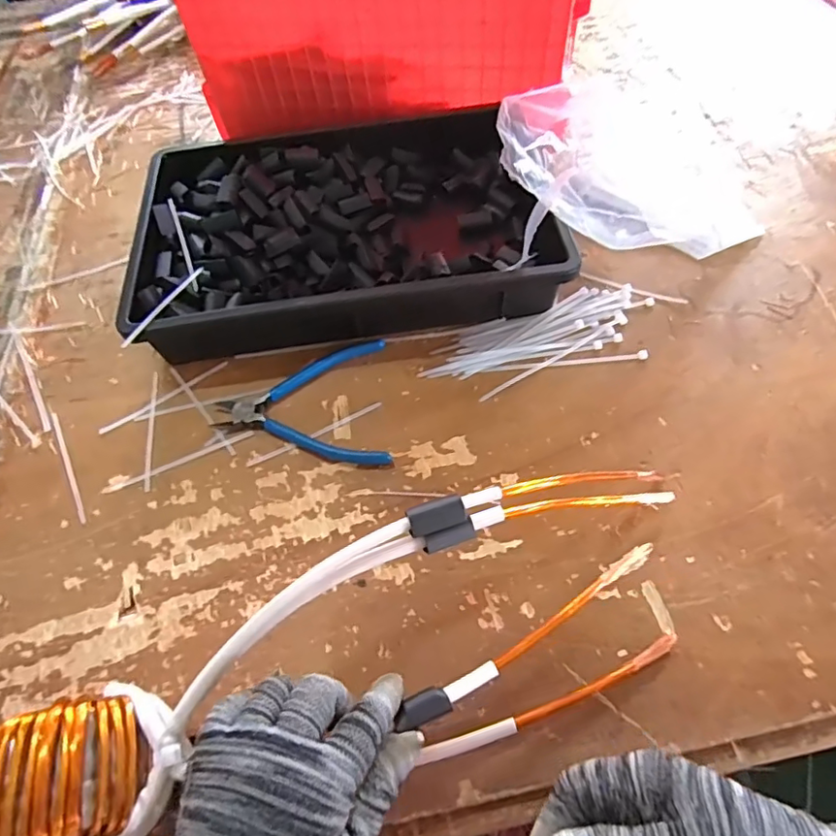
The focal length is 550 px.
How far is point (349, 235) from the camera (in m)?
0.493
